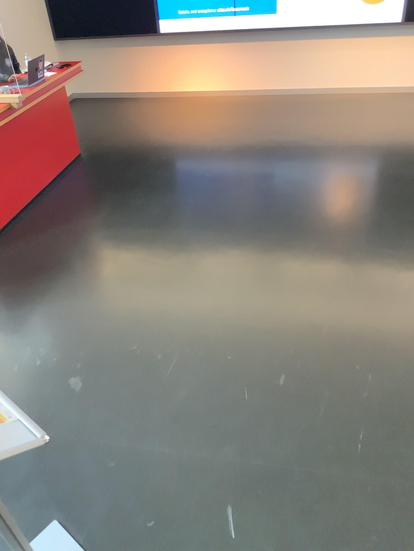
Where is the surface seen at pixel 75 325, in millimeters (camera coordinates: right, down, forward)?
(-821, 349, 2877)

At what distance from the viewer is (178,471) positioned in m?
2.04

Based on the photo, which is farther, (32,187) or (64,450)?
(32,187)

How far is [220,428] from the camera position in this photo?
2.20 m

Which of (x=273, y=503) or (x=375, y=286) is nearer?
(x=273, y=503)

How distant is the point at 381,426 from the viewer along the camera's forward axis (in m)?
2.15

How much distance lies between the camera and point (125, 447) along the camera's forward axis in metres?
2.14

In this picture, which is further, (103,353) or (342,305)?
(342,305)

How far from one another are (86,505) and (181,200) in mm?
2806

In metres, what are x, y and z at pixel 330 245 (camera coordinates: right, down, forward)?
(0.93, -0.18, 3.42)

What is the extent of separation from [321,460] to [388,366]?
70 centimetres

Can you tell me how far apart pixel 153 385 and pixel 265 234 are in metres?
1.65

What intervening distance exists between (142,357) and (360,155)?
340 centimetres

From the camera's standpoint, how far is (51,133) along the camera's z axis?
4508 millimetres

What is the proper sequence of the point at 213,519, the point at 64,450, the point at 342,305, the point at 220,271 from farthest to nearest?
1. the point at 220,271
2. the point at 342,305
3. the point at 64,450
4. the point at 213,519

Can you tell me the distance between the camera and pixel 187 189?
4367 mm

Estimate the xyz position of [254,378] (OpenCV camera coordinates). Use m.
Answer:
(0.26, 0.58, 2.44)

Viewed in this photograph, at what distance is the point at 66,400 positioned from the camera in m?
2.39

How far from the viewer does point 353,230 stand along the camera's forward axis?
11.7 feet

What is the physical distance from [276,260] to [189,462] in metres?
1.67

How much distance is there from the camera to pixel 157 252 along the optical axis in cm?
351

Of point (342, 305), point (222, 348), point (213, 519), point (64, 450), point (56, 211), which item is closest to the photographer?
point (213, 519)

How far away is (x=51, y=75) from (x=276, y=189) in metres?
2.48
